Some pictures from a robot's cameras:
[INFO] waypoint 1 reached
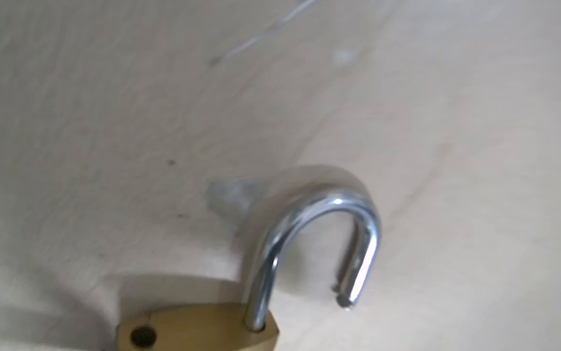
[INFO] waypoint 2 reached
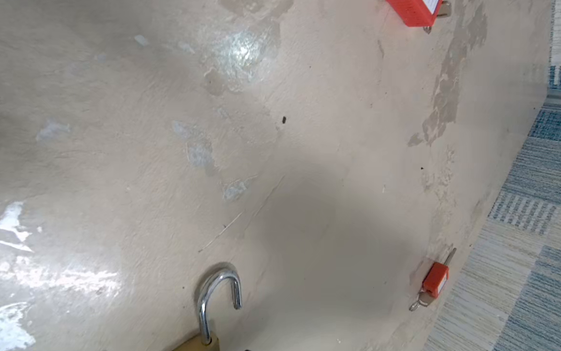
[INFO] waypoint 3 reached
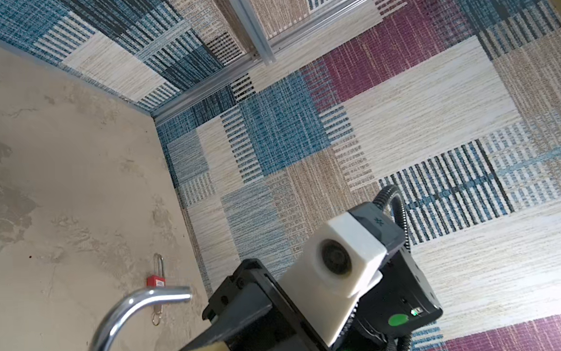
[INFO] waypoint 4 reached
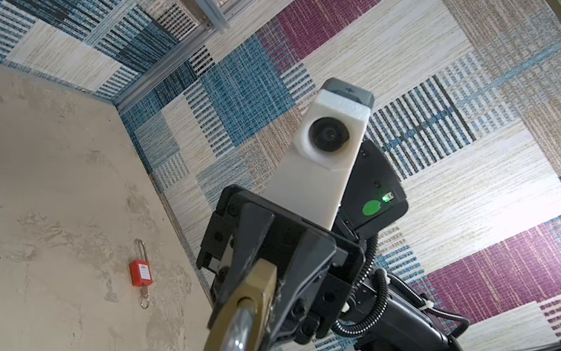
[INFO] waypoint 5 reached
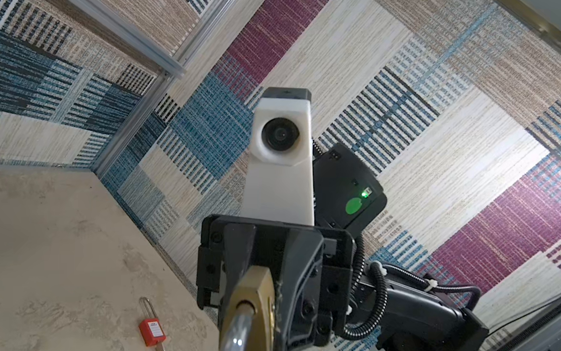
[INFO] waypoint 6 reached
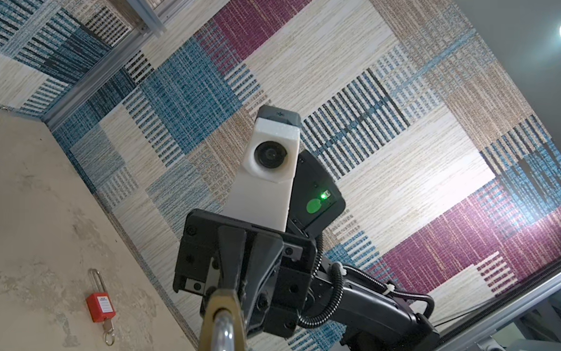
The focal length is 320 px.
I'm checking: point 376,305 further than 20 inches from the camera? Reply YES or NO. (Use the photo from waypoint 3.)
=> NO
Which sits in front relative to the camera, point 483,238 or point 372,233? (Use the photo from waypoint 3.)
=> Point 372,233 sits closer.
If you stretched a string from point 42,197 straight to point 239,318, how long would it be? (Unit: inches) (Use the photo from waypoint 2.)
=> approx 6.6 inches
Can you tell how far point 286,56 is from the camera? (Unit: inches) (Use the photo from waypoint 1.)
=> Somewhere near 3.0 inches.
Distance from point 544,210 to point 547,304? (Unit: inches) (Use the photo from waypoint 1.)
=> My estimate is 2.2 inches.
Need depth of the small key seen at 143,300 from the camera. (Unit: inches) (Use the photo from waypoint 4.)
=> I'd say 23.5 inches.
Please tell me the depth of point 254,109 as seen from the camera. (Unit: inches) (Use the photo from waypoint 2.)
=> Point 254,109 sits about 7.6 inches away.
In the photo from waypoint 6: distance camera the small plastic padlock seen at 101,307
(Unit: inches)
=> The depth is 20.4 inches.
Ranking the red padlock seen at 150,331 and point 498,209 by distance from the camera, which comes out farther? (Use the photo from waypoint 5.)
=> point 498,209
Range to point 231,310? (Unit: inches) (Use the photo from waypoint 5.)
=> I'd estimate 4.6 inches.
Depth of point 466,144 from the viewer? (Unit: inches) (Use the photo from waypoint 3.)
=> 31.3 inches or so.
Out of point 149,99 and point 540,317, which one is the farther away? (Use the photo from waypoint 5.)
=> The more distant is point 149,99.
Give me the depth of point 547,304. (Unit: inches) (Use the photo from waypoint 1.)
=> About 6.3 inches.
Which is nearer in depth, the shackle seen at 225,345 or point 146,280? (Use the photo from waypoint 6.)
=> The closer one is the shackle seen at 225,345.
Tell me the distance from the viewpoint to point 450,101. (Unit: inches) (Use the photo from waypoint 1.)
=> About 3.8 inches from the camera.
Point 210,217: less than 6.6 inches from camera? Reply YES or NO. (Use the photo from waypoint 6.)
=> NO
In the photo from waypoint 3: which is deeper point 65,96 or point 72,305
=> Point 65,96 is deeper.
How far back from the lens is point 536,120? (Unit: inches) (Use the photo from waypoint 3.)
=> The camera is 30.4 inches from point 536,120.
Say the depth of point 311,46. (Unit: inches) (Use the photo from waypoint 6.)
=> That's 32.2 inches.
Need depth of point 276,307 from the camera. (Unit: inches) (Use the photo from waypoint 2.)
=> Looks like 10.8 inches.
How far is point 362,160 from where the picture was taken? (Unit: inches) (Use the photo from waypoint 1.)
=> The camera is 3.7 inches from point 362,160.
